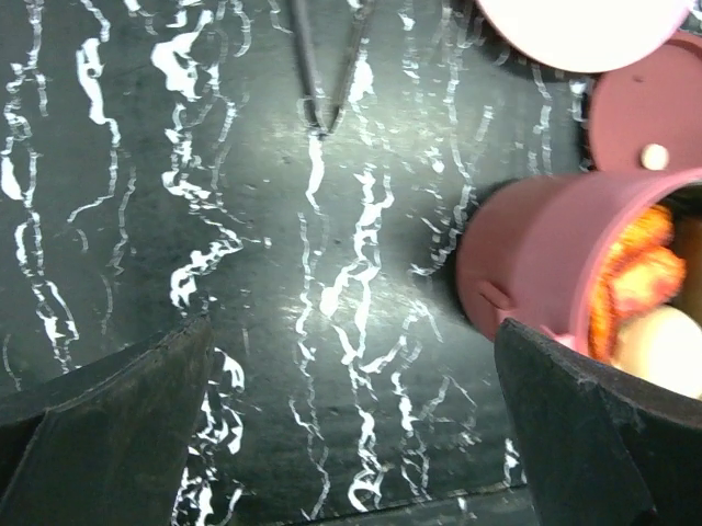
between the flat maroon disc lid and the food, the one farther from the fingertips is the flat maroon disc lid.
toward the flat maroon disc lid, the camera-relative depth direction for the maroon round lunch box at pixel x=552, y=263: farther
Left/right direction to push the maroon round lunch box at pixel x=552, y=263 to the flat maroon disc lid: right.
The maroon round lunch box at pixel x=552, y=263 is the target; the vertical direction the flat maroon disc lid needs to travel in the image is down.
